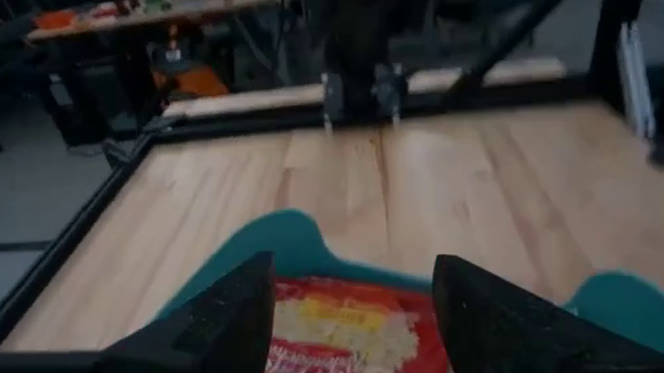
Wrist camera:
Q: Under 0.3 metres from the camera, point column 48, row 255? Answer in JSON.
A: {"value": false}
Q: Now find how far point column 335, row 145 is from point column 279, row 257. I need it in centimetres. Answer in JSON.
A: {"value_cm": 33.6}
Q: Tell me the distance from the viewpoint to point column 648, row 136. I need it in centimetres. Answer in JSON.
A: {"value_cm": 56.3}
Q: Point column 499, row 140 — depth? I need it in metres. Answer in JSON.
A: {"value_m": 0.602}
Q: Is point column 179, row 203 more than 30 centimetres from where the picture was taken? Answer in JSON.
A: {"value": true}
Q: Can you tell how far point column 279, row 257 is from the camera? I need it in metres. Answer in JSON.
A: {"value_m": 0.341}
